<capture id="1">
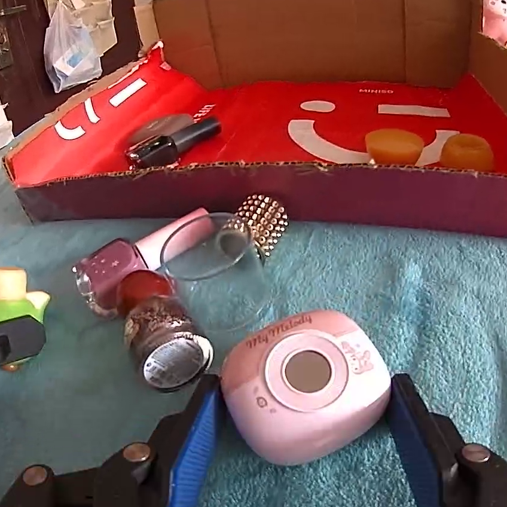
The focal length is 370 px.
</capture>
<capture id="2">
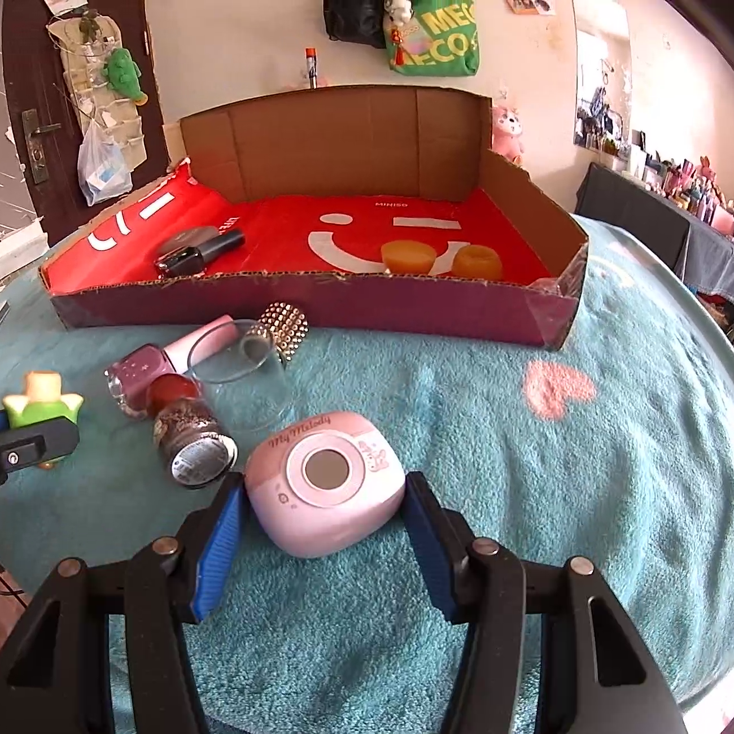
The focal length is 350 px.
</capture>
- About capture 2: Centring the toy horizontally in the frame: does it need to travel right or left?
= right
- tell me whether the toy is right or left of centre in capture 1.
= left
